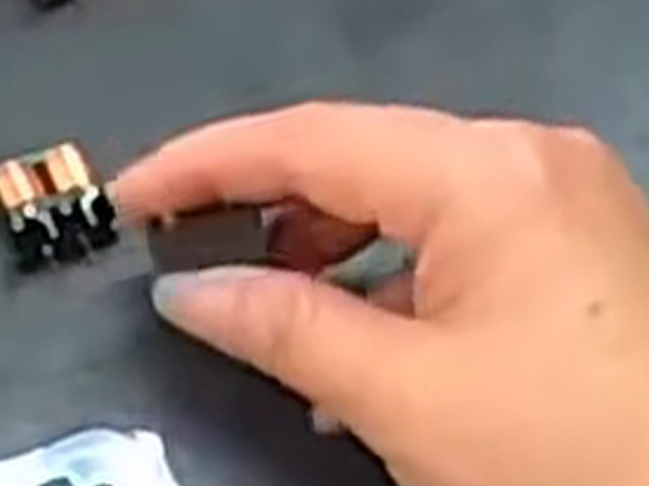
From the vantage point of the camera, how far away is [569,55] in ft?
1.365

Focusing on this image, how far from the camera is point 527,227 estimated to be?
298mm

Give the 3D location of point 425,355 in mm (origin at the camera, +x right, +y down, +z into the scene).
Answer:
(16, 18, 305)

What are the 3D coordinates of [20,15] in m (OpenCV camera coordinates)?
(-0.067, -0.050, 0.410)

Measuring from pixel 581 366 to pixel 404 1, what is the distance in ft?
0.477

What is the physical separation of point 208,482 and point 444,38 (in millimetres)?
120

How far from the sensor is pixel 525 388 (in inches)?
11.72

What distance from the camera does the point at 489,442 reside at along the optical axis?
0.986 ft

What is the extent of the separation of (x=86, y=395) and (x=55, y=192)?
0.140 ft

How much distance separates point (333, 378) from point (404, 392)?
14 mm

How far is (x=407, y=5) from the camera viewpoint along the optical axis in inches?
16.43

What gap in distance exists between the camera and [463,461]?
303 millimetres

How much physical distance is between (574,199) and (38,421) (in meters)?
0.114

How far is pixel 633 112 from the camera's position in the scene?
1.343 feet

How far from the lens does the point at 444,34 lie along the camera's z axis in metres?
0.414

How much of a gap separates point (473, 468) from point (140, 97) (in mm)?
133

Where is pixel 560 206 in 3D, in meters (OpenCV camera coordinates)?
(0.038, -0.006, 0.299)

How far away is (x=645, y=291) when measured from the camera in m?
0.300
